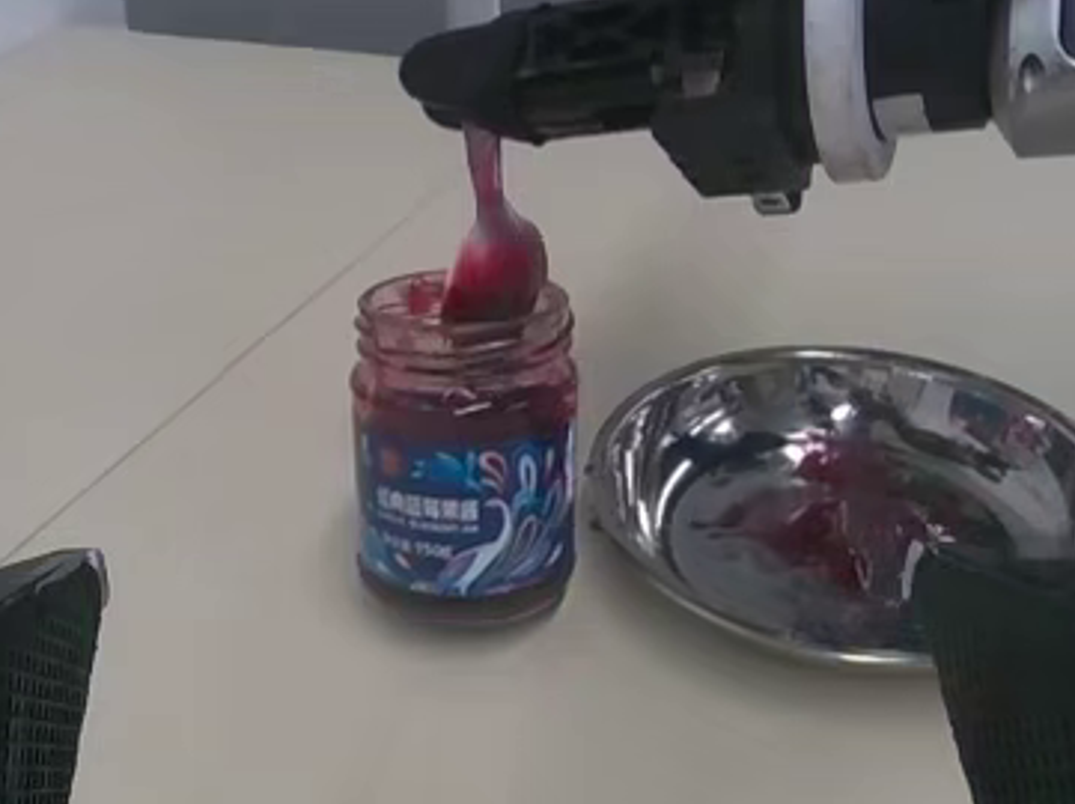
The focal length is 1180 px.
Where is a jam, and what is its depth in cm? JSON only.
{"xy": [466, 314], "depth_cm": 28.0}
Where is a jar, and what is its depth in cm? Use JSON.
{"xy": [466, 454], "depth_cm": 27.6}
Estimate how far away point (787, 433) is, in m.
0.359
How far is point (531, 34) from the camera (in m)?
0.286
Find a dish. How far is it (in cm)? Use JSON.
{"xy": [1007, 454], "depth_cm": 33.1}
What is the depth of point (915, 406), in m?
0.350
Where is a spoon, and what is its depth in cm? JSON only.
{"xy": [483, 206], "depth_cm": 28.7}
